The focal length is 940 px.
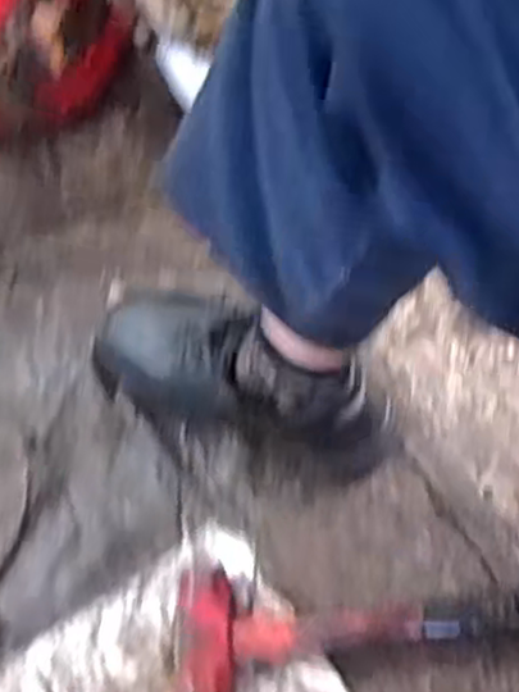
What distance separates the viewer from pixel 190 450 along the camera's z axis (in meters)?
0.790

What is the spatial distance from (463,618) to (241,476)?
0.691 ft

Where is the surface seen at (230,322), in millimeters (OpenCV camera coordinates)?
(-20, -18, 699)

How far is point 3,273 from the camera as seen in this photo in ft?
2.952

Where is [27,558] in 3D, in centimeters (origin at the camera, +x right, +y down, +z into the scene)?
(-18.2, 16.8, 77.5)

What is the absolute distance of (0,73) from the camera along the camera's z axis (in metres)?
0.878

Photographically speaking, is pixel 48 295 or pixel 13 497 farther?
pixel 48 295

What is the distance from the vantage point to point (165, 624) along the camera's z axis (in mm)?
716

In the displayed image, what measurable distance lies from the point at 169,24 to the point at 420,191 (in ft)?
1.484

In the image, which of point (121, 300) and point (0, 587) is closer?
point (0, 587)

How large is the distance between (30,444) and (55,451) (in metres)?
0.027

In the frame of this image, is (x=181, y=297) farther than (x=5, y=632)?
Yes

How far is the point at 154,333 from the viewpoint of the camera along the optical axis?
81.2 centimetres

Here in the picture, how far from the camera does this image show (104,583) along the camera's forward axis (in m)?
0.754

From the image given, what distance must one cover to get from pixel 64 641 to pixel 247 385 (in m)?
0.235

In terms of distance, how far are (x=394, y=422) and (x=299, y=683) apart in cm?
21.3

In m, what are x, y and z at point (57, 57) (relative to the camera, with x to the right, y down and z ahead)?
(-0.183, -0.265, 0.882)

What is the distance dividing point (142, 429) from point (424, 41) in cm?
49.3

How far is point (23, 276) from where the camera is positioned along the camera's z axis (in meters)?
0.899

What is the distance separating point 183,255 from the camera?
2.924ft

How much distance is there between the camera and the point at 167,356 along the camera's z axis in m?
0.796
